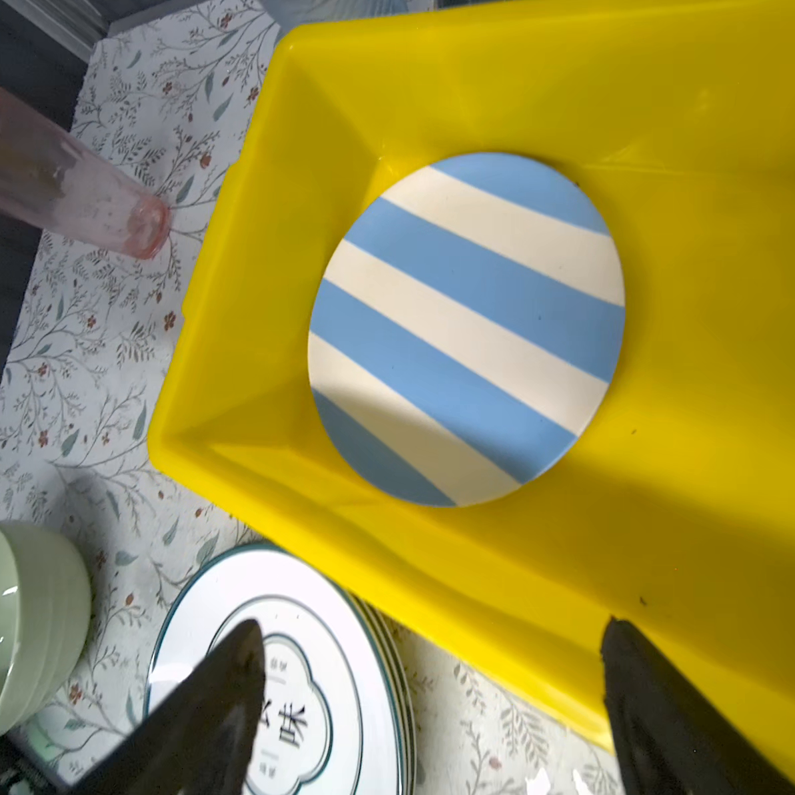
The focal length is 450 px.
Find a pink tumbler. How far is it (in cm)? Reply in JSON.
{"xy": [13, 164], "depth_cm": 32.9}
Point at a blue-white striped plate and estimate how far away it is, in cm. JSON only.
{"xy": [466, 328], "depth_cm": 26.6}
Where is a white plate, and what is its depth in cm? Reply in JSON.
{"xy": [328, 737], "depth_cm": 25.7}
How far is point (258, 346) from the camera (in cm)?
28.3
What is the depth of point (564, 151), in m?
0.256
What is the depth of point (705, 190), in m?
0.232
